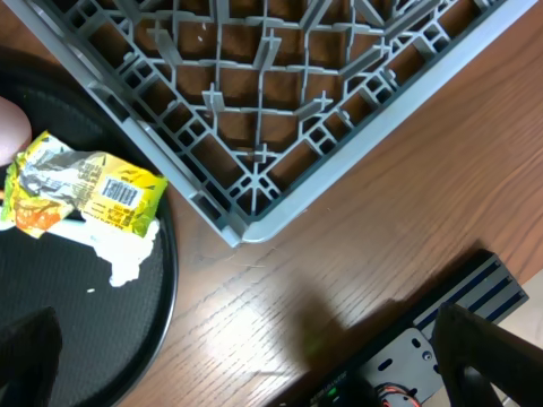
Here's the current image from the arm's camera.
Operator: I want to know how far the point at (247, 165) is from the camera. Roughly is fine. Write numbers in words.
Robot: Thirty-three centimetres.
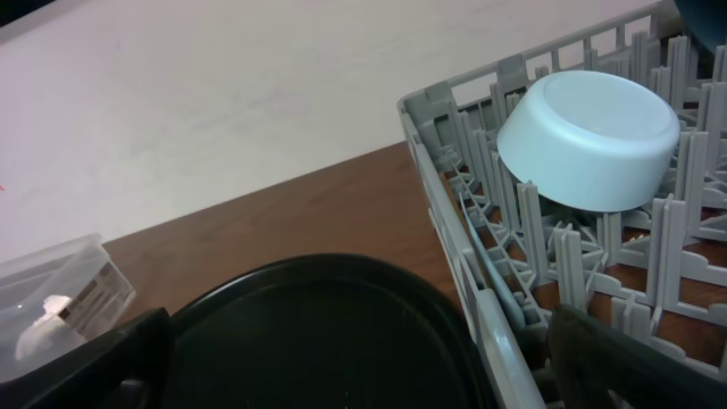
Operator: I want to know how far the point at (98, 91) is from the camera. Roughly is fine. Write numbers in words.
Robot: Fifty-seven centimetres.
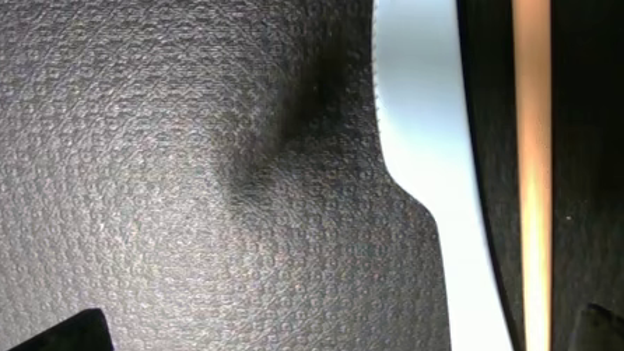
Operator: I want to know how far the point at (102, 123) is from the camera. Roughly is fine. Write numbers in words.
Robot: Thirteen centimetres.
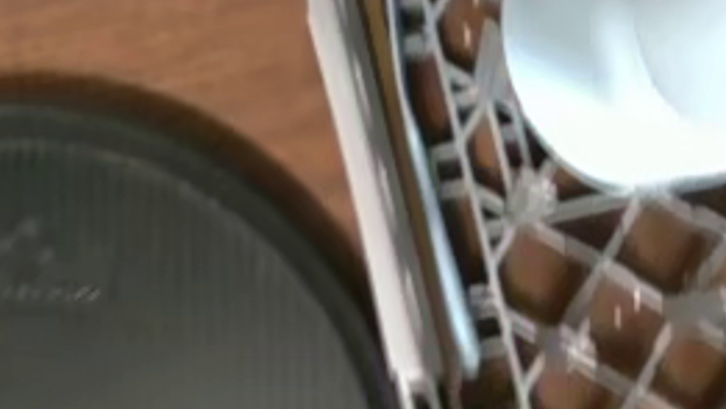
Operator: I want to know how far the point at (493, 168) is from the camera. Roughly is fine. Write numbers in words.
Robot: Thirty-eight centimetres.
